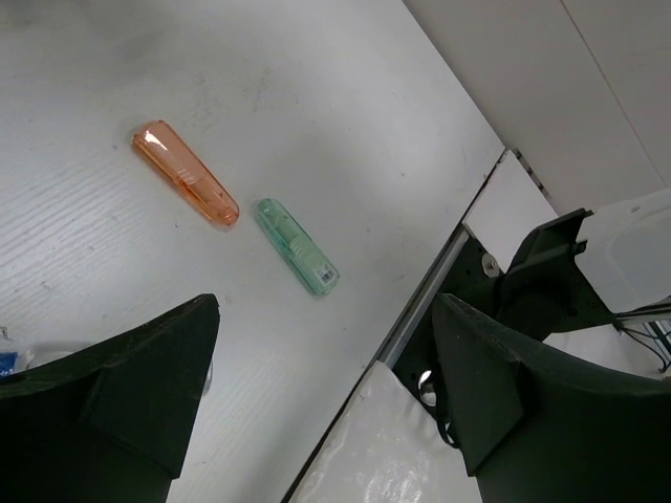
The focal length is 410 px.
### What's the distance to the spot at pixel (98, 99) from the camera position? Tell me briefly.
It's 26.8cm away.

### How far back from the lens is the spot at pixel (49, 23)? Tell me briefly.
The spot at pixel (49, 23) sits about 26.5cm away.

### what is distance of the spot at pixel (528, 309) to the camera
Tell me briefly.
Maybe 29.7cm.

